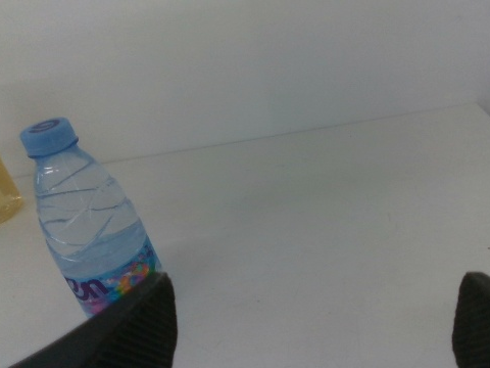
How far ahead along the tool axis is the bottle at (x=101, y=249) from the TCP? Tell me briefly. Approx. 0.189 metres.
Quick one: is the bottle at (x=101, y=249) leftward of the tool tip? yes
